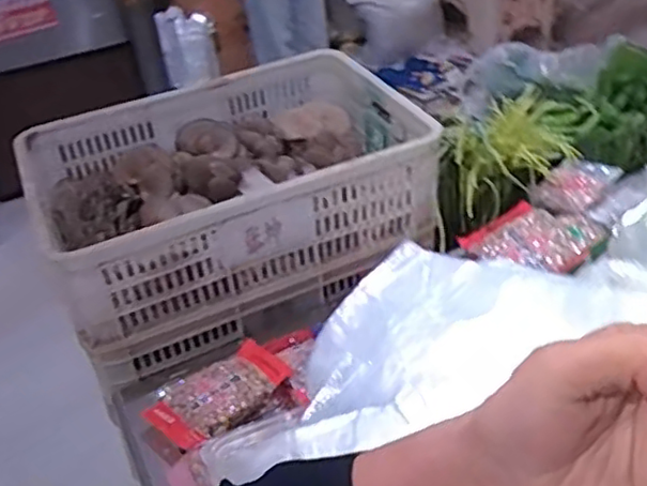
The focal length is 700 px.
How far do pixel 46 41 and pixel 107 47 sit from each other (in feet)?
0.722

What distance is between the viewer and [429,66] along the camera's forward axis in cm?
280.6

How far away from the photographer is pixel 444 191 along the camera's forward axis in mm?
1179

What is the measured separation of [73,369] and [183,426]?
51.85 inches

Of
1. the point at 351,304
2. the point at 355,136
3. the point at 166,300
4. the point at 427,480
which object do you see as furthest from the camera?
the point at 355,136

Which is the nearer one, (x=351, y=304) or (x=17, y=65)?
(x=351, y=304)

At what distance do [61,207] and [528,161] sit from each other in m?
0.747

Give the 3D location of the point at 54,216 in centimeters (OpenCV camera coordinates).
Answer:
(-43.5, -4.2, 111.4)

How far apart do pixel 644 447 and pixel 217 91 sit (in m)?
1.045

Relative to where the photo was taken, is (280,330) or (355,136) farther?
(355,136)

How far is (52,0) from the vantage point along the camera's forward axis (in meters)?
2.239

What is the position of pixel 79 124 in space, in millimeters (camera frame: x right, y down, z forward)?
(-403, -196, 1142)

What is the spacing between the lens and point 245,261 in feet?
3.253

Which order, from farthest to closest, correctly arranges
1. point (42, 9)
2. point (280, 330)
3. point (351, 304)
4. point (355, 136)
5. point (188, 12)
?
point (188, 12), point (42, 9), point (355, 136), point (280, 330), point (351, 304)

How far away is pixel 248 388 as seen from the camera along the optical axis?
90.9 centimetres

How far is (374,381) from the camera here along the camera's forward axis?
2.054ft

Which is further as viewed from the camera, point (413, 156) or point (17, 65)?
point (17, 65)

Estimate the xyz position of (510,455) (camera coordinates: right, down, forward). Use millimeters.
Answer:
(75, 86, 283)

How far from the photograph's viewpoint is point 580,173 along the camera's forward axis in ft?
3.934

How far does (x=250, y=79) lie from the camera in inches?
48.36

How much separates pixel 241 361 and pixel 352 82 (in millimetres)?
574

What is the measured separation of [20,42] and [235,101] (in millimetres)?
1433

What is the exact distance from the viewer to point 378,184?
1.027 m
